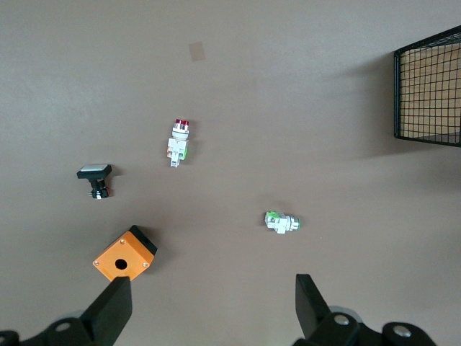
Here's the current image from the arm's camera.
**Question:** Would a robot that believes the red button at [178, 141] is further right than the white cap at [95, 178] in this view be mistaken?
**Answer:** No.

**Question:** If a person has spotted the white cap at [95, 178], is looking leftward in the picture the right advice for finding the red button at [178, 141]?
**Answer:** No.

